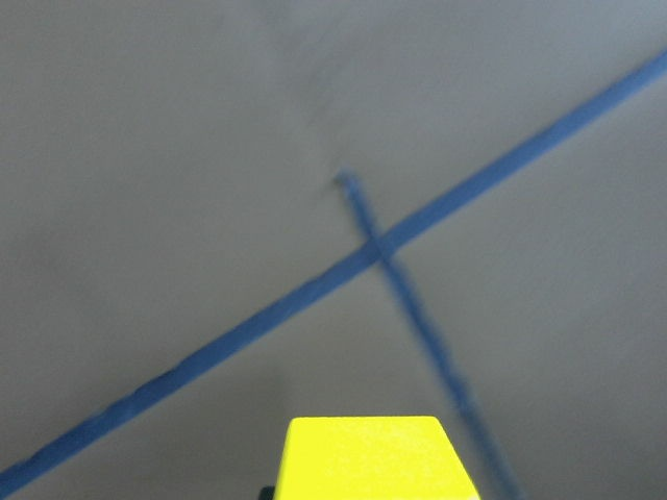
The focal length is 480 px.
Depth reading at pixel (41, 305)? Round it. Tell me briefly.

About 20 cm from the camera.

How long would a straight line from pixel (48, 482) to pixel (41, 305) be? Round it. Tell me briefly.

About 7 cm apart.

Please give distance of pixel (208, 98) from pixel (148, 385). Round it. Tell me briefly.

It's about 12 cm.

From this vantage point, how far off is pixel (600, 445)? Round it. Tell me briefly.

Its depth is about 23 cm.

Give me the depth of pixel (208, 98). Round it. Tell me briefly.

21 cm.

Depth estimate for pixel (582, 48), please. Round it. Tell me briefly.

Its depth is about 23 cm.

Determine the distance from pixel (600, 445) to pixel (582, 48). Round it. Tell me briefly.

About 19 cm, straight-line.

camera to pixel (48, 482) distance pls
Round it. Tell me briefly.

It's 20 cm away.

